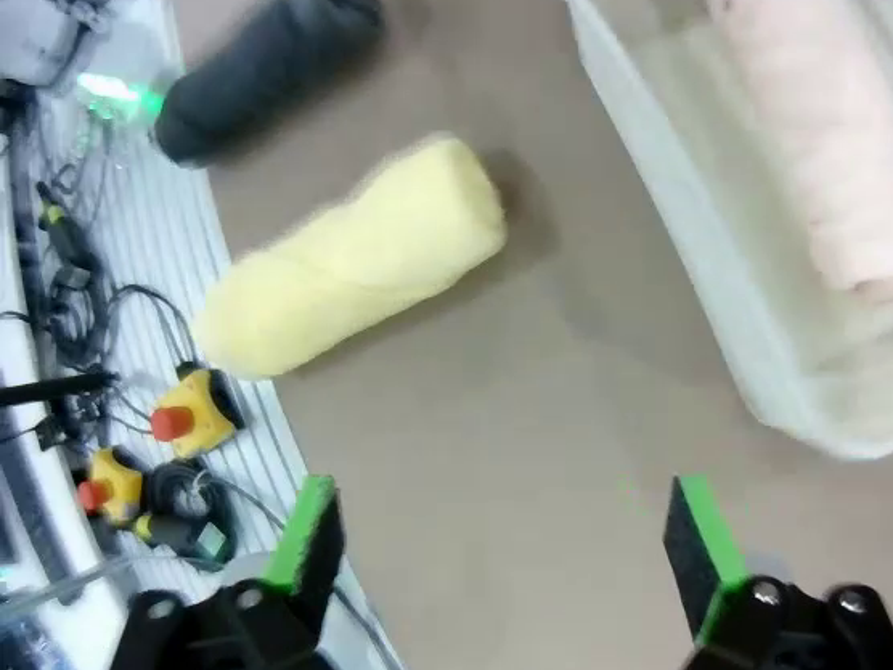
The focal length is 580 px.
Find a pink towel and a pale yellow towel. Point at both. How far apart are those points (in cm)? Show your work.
Pink towel: pixel (827, 129), depth ≈ 25.1 cm
Pale yellow towel: pixel (346, 280), depth ≈ 33.2 cm
Offset across the image ≈ 26.7 cm
Depth offset = 33.2 − 25.1 = 8.1 cm
Straight-line distance = √(offset across the image² + depth offset²) = √(26.7² + 8.1²) = 27.9 cm
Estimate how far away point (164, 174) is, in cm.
63.1
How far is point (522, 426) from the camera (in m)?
0.381
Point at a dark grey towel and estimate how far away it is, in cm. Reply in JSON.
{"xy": [265, 63], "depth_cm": 34.2}
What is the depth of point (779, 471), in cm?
33.8
